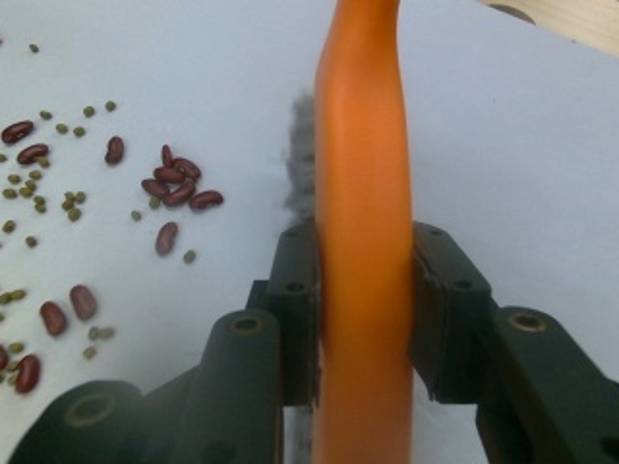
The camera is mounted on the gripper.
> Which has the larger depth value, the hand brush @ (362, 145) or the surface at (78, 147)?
The surface at (78, 147) is further away.
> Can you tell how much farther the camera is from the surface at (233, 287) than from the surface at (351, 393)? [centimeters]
9.8 cm, approximately.
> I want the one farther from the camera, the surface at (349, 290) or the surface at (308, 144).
The surface at (308, 144) is farther.
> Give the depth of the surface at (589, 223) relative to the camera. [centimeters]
It's 20.6 cm away.
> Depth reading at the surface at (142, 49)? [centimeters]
Roughly 25.3 cm.
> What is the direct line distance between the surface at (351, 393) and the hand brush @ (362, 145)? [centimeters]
5.2 cm or so.
